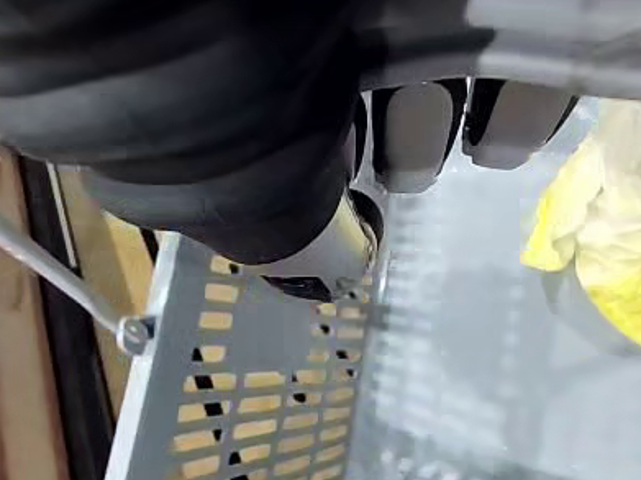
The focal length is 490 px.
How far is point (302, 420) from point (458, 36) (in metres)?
0.28

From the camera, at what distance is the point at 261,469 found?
272 millimetres

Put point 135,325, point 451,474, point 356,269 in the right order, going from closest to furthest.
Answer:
point 356,269 → point 135,325 → point 451,474

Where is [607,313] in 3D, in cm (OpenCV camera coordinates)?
(14.2, 3.7, 24.4)

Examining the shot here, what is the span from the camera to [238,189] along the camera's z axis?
65 mm

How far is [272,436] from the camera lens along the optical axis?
0.28 metres

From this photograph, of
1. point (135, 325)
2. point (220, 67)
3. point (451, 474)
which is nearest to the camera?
point (220, 67)

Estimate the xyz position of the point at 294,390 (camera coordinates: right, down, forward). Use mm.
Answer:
(-16, 91, 297)

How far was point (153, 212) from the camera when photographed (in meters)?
0.07

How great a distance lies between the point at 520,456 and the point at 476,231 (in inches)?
5.60

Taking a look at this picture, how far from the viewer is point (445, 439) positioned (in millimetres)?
315

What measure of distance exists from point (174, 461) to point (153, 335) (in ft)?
0.20

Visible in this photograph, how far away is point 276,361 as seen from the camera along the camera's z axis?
28.5 cm

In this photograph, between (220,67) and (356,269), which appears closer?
(220,67)

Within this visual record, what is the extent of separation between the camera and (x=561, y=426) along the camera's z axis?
0.29 m

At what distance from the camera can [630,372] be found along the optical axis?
282mm

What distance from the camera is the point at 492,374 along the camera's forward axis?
12.38 inches

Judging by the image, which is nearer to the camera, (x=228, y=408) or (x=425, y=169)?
(x=425, y=169)

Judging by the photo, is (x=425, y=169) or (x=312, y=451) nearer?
(x=425, y=169)

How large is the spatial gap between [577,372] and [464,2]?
0.958 feet

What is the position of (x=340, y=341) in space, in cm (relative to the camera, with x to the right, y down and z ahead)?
(1.3, 6.8, 33.1)

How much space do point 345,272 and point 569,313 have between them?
0.25 metres
